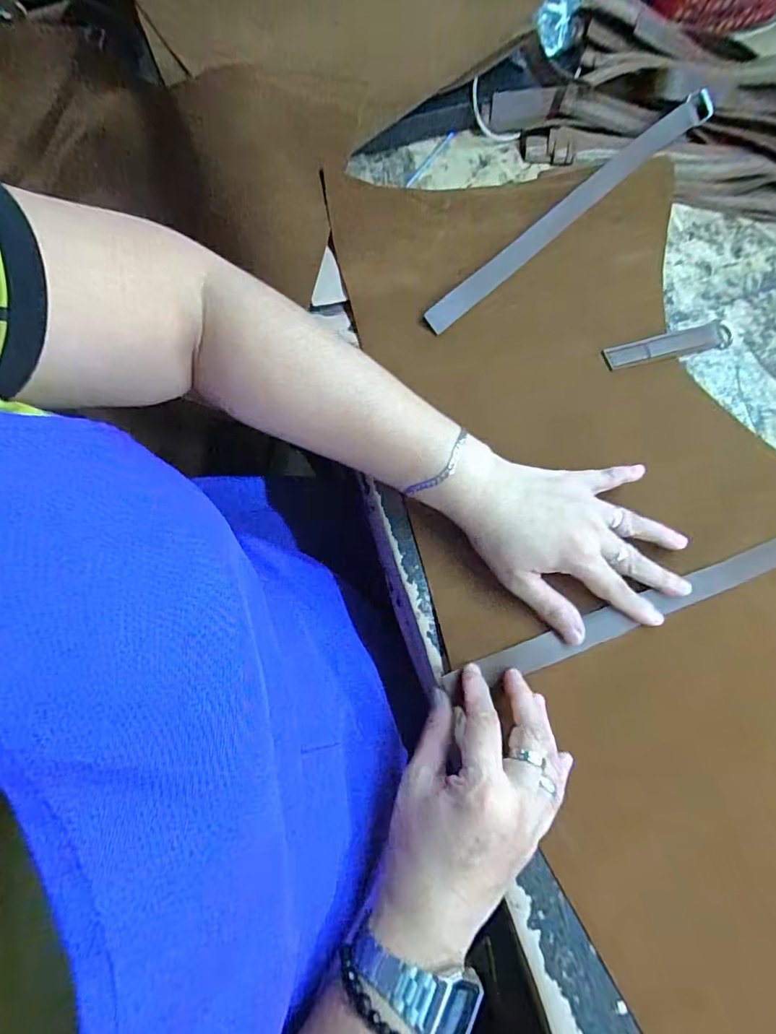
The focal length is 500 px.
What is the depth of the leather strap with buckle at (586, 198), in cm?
42.0
